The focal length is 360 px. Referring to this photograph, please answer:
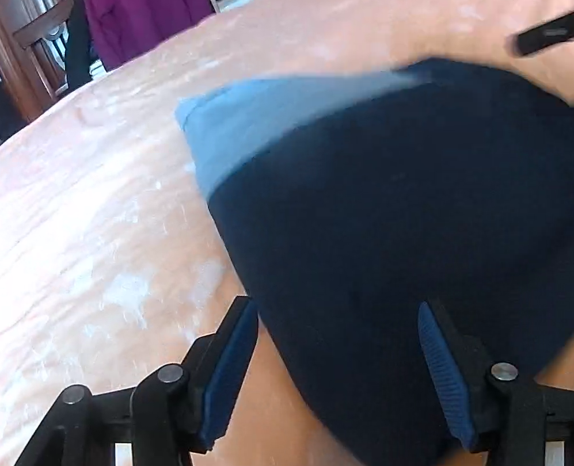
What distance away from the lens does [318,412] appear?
0.146 metres

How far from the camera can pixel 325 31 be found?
509mm

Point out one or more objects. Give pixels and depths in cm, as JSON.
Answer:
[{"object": "navy garment", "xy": [436, 222], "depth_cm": 16.7}, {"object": "orange bed", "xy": [73, 245], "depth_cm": 32.1}]

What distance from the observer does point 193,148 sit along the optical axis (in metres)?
0.324

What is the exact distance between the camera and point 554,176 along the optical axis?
0.158 metres

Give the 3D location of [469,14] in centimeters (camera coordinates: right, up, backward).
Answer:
(26.4, 33.2, -41.6)

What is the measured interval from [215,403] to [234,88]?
338 millimetres

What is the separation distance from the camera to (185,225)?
280 millimetres

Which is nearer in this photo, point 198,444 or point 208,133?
point 198,444

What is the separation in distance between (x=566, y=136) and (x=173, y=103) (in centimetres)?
48.6

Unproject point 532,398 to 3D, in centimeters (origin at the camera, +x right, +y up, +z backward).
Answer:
(5.1, -3.7, -5.8)

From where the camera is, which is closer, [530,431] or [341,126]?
[530,431]

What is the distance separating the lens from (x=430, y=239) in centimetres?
16.2

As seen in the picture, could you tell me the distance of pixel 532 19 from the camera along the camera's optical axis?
0.351 m

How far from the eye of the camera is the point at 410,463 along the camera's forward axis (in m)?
0.114

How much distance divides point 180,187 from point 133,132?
212 millimetres

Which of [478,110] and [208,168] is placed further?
[208,168]

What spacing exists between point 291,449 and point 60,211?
0.393m
